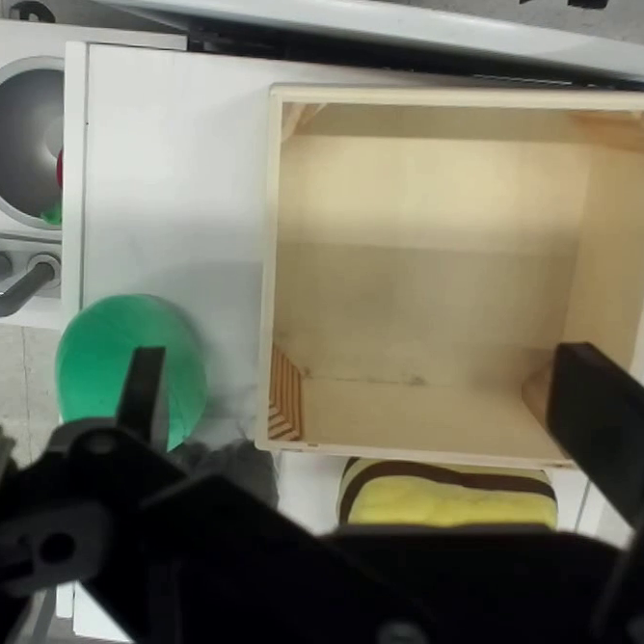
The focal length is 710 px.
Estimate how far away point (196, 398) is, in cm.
28.6
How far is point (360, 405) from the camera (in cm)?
29.5
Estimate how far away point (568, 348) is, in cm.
15.5
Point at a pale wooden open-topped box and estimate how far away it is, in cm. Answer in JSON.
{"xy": [478, 208], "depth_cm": 28.8}
